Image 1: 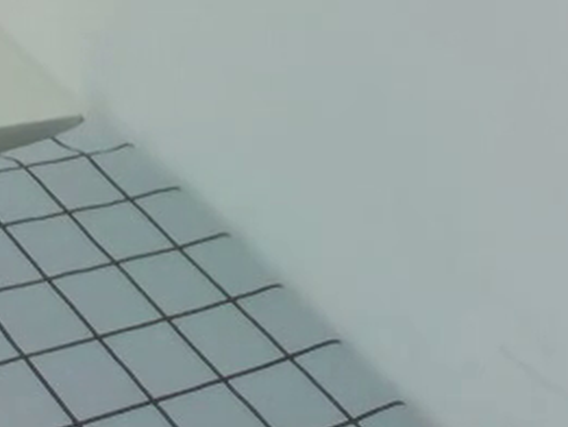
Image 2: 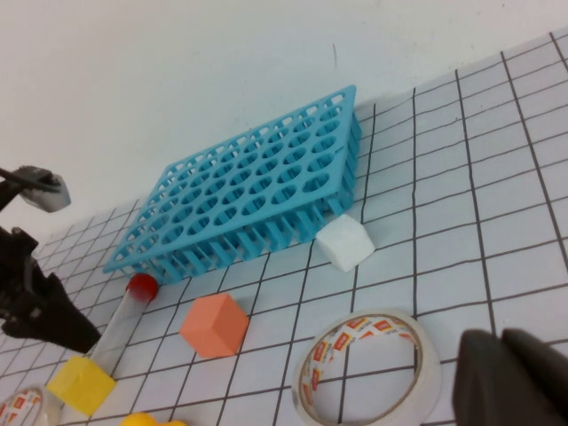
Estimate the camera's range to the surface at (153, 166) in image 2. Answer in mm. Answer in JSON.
{"answer_mm": 773}
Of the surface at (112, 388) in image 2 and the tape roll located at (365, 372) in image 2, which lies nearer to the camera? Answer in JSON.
{"answer": "tape roll located at (365, 372) in image 2"}
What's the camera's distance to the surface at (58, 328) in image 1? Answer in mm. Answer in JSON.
{"answer_mm": 607}
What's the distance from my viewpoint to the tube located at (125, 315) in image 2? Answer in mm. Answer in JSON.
{"answer_mm": 537}
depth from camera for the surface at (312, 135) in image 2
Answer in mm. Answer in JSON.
{"answer_mm": 533}
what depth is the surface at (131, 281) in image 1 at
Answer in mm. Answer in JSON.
{"answer_mm": 651}
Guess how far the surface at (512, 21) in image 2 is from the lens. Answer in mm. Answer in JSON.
{"answer_mm": 549}
